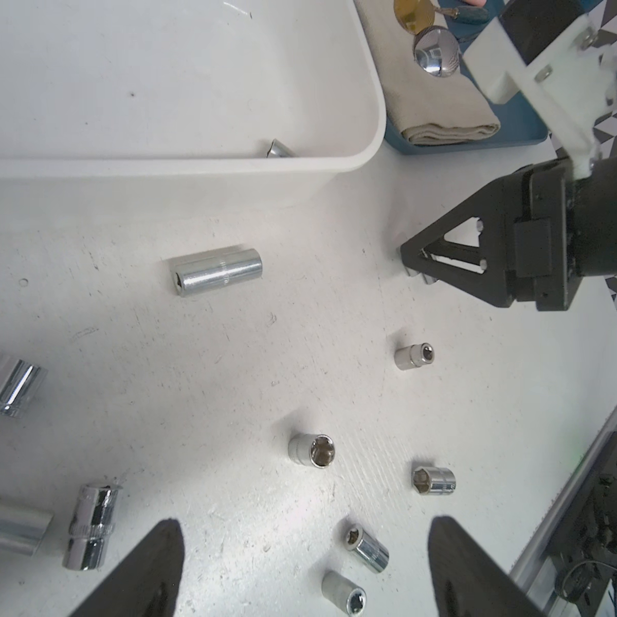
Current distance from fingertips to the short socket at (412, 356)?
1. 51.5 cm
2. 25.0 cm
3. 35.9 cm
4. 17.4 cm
4. 17.4 cm
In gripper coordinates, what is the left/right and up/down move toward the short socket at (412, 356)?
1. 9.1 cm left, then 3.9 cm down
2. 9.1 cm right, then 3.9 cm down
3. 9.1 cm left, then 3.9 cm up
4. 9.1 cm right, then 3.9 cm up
2. 9.1 cm right, then 3.9 cm down
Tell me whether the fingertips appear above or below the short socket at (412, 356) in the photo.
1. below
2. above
1. below
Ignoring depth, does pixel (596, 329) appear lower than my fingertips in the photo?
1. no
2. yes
1. no
